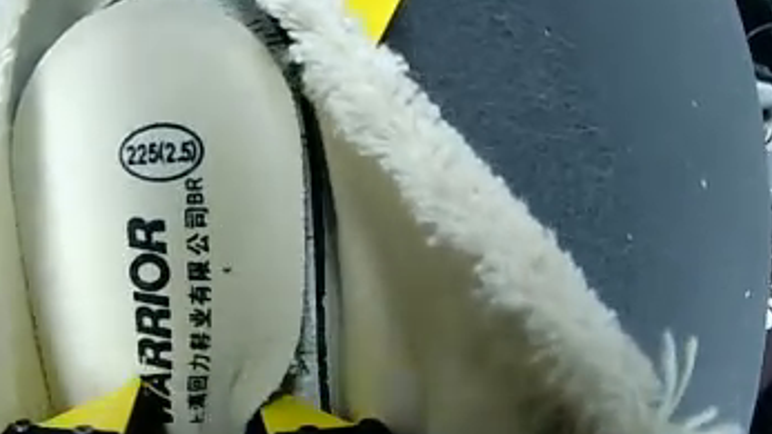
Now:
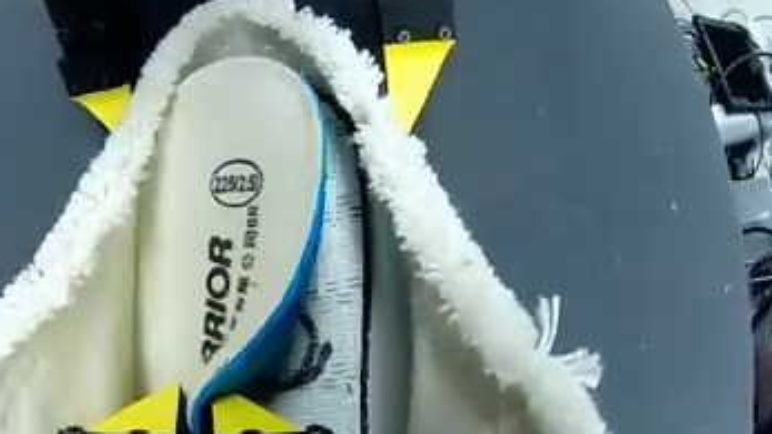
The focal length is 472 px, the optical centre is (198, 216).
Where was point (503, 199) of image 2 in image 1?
[497, 144]
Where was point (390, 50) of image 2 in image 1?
out of view
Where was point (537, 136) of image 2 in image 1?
[545, 70]
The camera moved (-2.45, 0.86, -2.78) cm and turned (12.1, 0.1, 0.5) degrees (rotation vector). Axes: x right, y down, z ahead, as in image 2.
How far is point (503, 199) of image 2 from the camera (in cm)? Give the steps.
Match in image 1: (497, 144)
Lens distortion: too large to triangulate
Estimated depth ~ 13.3 cm
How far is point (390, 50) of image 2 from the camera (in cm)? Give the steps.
Match in image 1: out of view, so can't triangulate
Estimated depth ~ 11.0 cm
